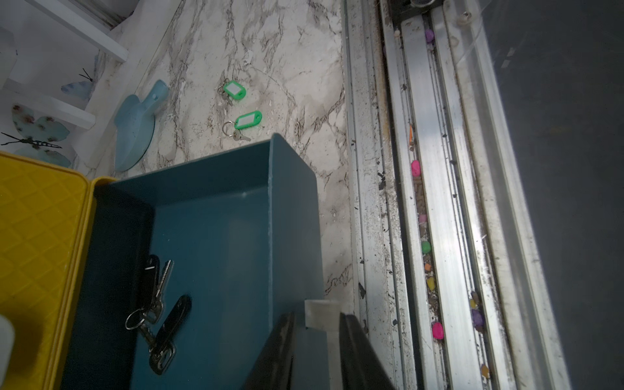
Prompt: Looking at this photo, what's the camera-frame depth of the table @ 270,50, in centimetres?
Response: About 32.9 centimetres.

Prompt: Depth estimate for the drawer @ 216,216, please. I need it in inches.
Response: That's 8.0 inches.

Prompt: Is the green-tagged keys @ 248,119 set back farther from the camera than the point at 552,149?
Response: Yep

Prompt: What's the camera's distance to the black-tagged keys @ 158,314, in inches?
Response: I'd say 7.9 inches.

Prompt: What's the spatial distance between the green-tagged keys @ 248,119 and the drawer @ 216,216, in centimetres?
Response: My estimate is 16.3 centimetres.

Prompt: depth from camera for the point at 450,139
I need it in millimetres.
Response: It's 205 millimetres away.

